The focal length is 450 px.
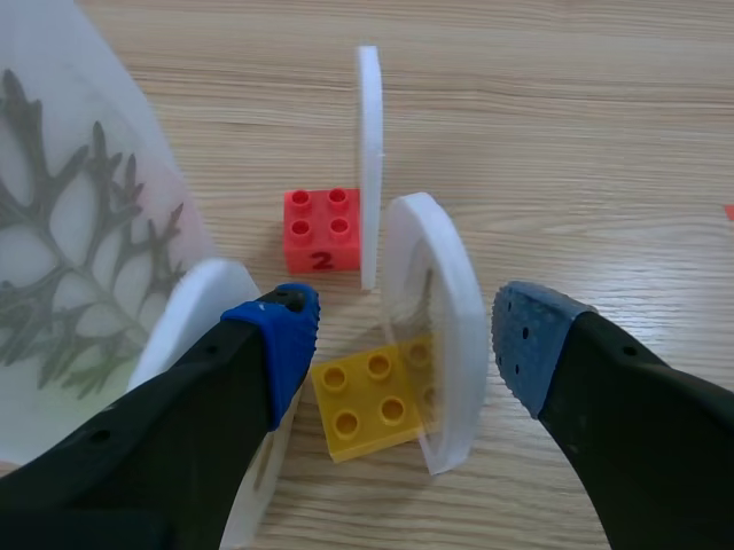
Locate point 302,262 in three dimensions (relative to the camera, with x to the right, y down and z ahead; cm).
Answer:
(-2.9, -0.9, 19.3)

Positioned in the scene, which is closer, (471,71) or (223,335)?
(223,335)

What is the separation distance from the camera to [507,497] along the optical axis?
158mm

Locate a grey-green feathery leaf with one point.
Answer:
[55, 204]

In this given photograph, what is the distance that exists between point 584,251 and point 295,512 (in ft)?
0.547

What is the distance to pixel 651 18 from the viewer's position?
0.307 meters

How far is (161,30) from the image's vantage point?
0.285m

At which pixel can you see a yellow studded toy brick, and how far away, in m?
[367,402], 0.148 m

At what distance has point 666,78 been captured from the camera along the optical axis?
0.275m

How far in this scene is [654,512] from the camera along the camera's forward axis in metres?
0.082

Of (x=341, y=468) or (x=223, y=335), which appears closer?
(x=223, y=335)

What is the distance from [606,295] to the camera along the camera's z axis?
199mm

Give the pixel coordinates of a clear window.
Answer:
(436,343)

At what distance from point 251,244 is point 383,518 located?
12.7 centimetres

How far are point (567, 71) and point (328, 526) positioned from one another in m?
0.281

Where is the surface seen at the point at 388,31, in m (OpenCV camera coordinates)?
(0.011, -0.164, 0.290)

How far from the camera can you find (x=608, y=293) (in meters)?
0.199

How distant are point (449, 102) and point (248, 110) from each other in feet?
0.373

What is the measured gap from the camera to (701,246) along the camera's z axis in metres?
0.214

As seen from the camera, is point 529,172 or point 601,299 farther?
point 529,172
